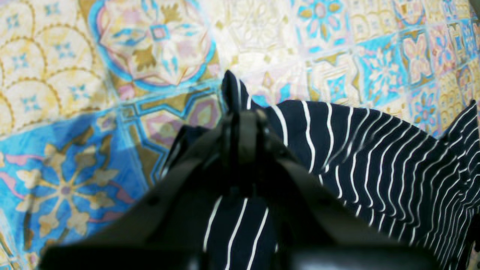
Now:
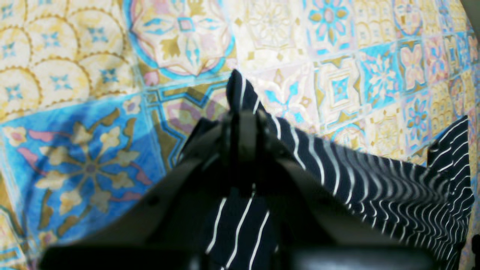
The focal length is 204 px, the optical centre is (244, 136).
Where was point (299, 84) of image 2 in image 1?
[291, 86]
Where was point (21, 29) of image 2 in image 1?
out of view
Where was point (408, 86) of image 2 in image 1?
[413, 79]
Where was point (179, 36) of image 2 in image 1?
[153, 45]
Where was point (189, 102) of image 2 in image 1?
[170, 114]
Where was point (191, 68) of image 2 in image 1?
[170, 78]
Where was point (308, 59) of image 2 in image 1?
[299, 58]
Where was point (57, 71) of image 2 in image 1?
[26, 93]
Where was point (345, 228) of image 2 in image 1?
on the gripper
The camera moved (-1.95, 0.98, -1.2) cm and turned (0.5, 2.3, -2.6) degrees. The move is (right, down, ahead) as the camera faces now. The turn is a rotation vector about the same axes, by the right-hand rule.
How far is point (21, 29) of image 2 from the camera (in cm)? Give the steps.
Same point in image 1: out of view, so can't triangulate
Depth ≈ 12.7 cm
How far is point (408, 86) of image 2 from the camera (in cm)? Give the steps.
Same point in image 1: (413, 79)
Lens distortion: small
Corrected for the turn = (413, 79) rotated by (-0.5, -2.3, 2.6) degrees = (402, 90)
Disparity in x = 402 - 408 = -6 px, too small to triangulate
Depth ≈ 32.8 cm
